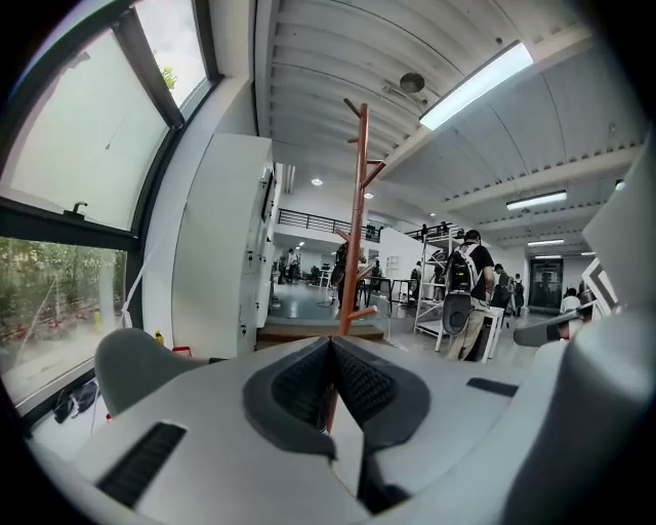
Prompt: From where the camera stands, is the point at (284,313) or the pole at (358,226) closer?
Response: The pole at (358,226).

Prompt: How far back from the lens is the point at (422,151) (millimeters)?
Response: 1710 mm.

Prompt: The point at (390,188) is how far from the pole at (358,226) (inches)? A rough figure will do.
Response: 105 in.

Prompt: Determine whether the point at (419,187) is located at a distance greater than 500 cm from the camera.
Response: No.

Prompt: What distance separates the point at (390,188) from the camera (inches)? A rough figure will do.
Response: 101 in.

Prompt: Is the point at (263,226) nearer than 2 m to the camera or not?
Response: Yes.

